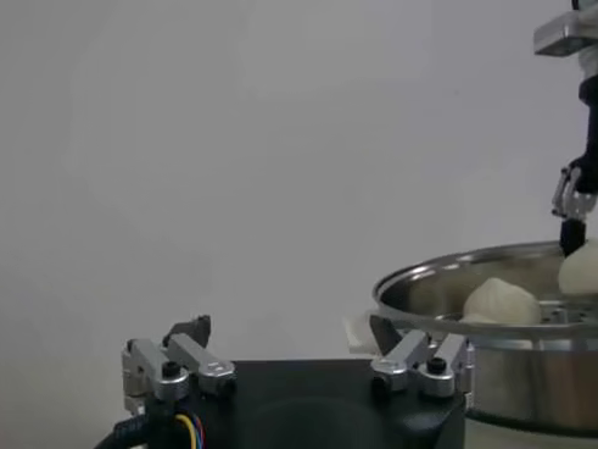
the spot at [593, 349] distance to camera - 25.0cm
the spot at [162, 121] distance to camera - 63.6cm
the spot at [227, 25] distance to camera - 63.5cm
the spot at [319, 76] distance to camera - 66.3cm
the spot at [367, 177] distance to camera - 68.8cm
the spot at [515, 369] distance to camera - 26.8cm
